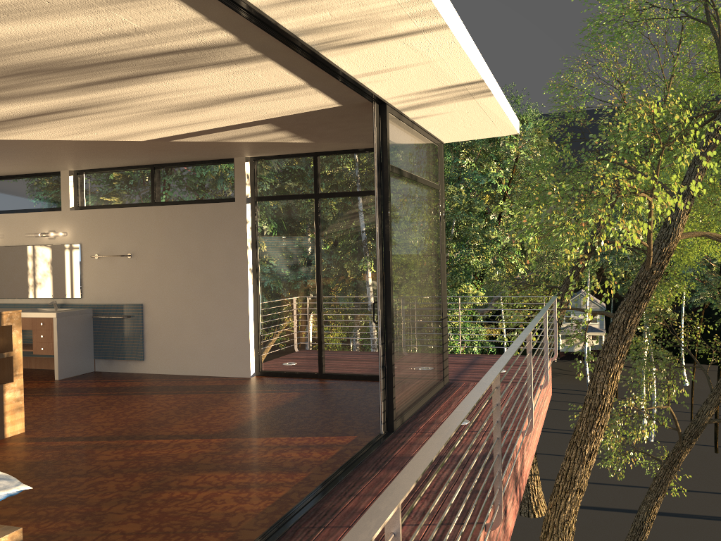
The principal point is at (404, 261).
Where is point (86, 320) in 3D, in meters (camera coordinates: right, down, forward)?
(-3.82, 0.71, 7.48)

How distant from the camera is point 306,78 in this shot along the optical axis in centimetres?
391

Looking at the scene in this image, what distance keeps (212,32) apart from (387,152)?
6.04ft

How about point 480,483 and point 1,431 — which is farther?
point 1,431

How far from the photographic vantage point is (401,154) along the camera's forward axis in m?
5.04

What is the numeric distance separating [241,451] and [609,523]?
2546 centimetres

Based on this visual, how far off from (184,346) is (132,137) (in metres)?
3.36

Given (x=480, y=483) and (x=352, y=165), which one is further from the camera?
(x=352, y=165)

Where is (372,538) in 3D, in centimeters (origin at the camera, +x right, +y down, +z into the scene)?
(-6, 57, 127)

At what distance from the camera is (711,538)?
79.6 feet

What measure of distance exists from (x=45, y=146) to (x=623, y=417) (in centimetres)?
1123

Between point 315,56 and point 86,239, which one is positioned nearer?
point 315,56

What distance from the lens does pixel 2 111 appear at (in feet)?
11.8

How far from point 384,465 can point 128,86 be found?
274cm

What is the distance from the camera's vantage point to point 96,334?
24.8 feet

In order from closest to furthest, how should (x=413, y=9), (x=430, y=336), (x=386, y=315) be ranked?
1. (x=413, y=9)
2. (x=386, y=315)
3. (x=430, y=336)

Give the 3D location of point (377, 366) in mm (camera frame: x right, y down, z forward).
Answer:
(-282, 1127, 6653)

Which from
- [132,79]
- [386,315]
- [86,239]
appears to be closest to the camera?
[132,79]

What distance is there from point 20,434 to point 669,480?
1268cm

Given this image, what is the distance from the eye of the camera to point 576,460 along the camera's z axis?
830 cm

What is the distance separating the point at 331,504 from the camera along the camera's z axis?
3.35 m

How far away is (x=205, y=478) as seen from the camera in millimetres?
3814

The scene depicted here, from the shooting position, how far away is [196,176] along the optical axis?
7.24 meters
